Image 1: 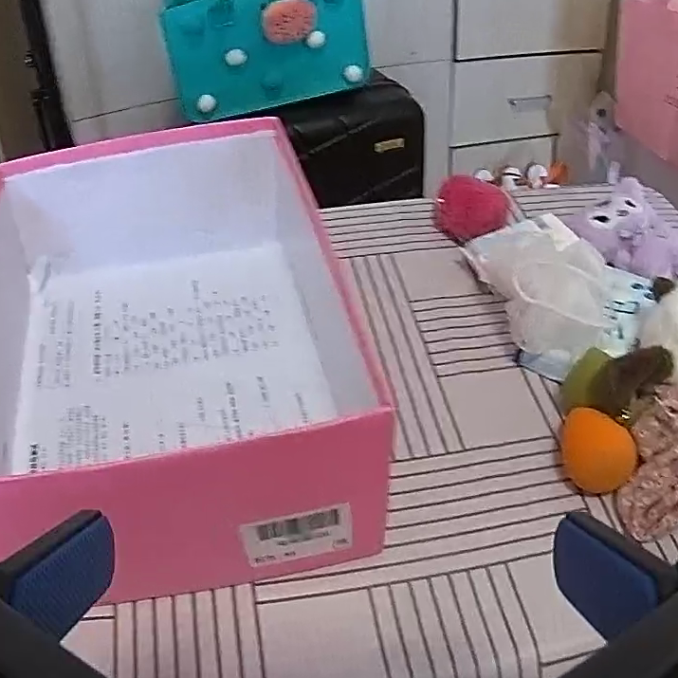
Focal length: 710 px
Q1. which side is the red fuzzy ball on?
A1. right

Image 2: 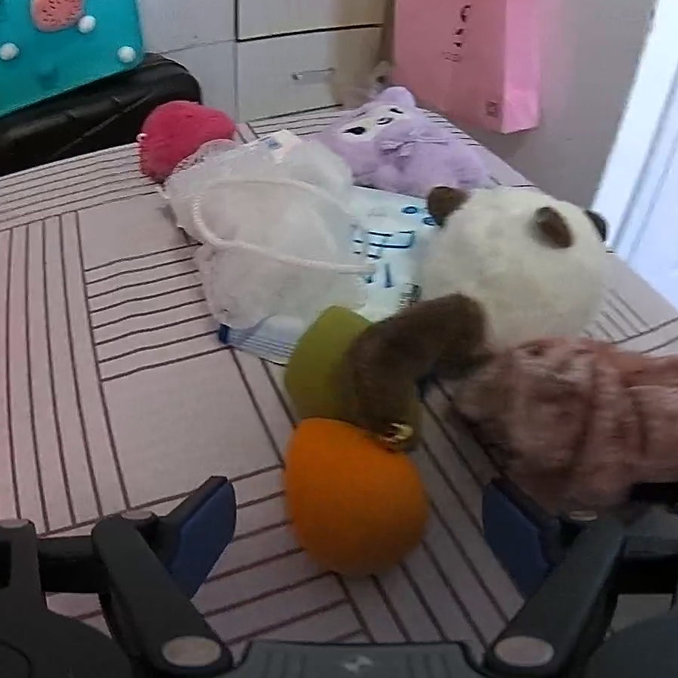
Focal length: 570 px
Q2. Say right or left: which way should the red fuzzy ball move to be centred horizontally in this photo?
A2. right

